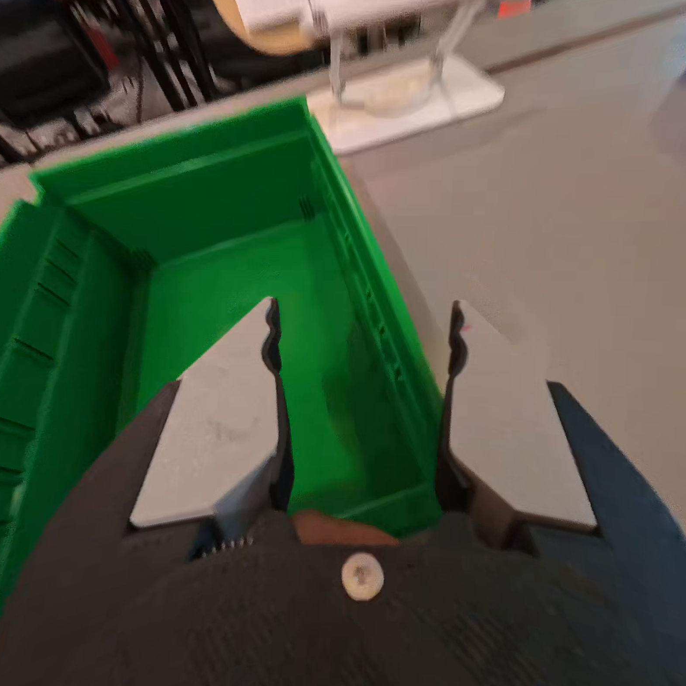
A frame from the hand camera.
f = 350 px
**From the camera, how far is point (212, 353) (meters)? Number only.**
0.103

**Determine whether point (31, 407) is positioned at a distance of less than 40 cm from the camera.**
Yes

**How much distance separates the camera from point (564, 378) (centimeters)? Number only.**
21.1

